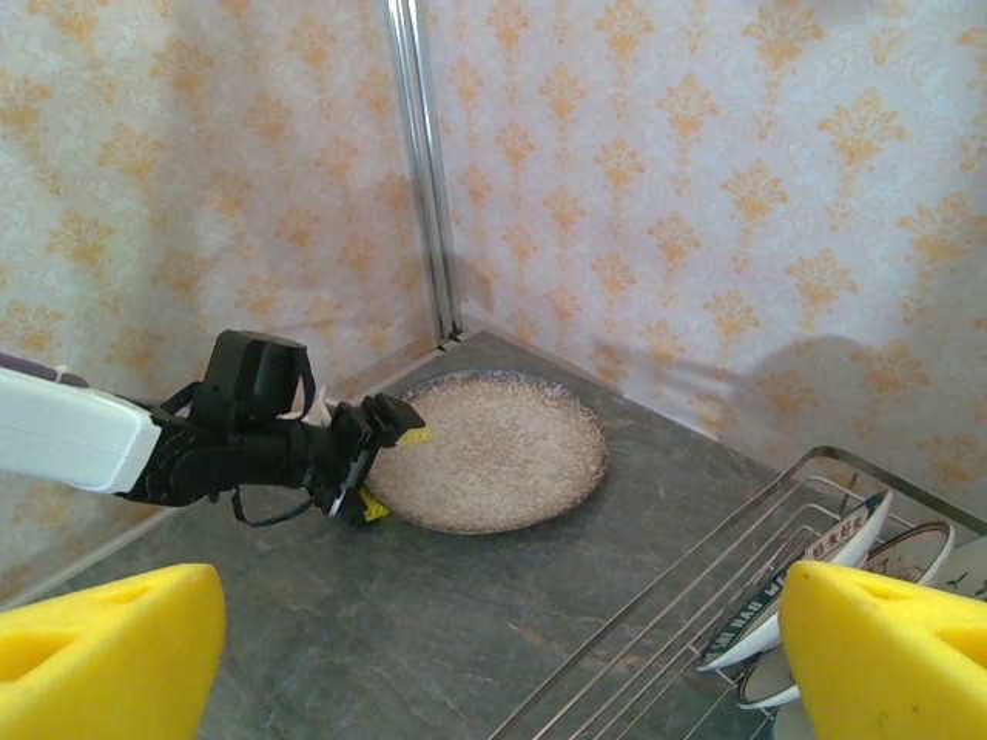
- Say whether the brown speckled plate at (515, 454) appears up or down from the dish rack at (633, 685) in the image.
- Up.
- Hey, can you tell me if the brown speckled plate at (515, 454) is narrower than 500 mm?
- Yes.
